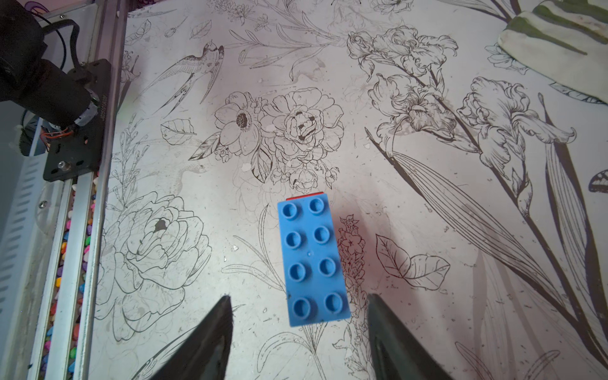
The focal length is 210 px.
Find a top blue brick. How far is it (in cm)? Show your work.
Pixel: (317, 300)
Endpoints: (283, 263), (339, 255)
Span in the image = √((339 - 283)² + (263 - 255)²) = 57 px
Real span ≈ 3.1 cm
Depth = focal length × real span / span in the image = 210 × 3.1 / 57 = 11.4 cm
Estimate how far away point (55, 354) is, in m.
0.209
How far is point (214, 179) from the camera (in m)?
0.256
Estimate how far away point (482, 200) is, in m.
0.209
